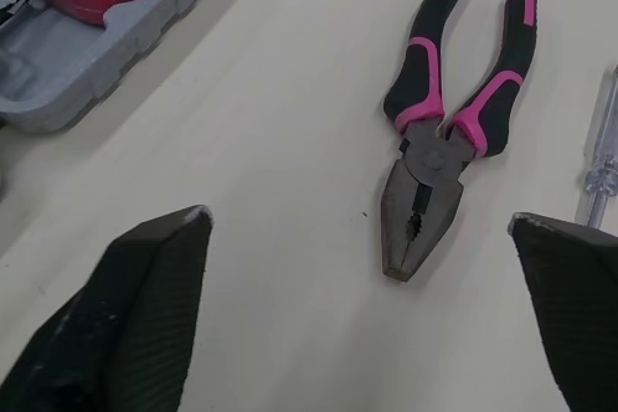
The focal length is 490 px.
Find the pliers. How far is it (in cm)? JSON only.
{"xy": [421, 196], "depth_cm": 17.4}
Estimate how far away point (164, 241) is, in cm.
7.5
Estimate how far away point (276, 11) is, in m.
0.22
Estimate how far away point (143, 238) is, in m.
0.08
